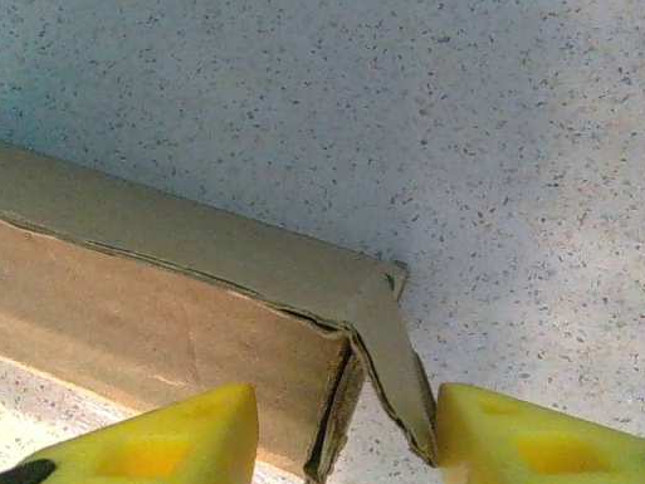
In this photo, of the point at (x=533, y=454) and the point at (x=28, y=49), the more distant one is the point at (x=28, y=49).
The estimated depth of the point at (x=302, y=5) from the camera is 11.4in.
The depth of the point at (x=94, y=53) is 12.2in.
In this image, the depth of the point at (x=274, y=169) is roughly 11.2in.
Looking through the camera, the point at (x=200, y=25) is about 11.8in away.
